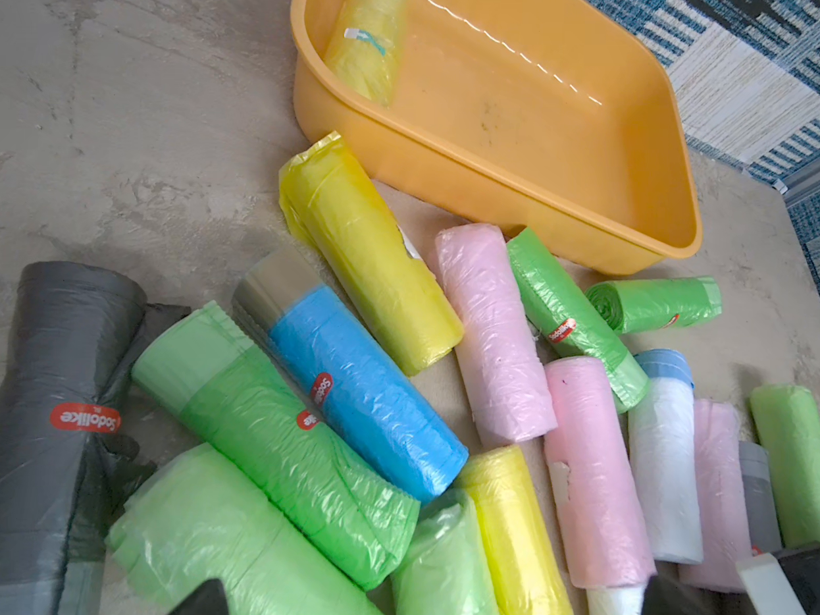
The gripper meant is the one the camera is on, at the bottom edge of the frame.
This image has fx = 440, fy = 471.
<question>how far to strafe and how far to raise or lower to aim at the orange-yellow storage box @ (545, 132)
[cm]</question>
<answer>10.5 cm right; 6.6 cm up</answer>
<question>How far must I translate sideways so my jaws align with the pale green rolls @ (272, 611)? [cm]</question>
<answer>6.4 cm left</answer>
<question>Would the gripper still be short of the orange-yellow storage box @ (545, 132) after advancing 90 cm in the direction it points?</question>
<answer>no</answer>
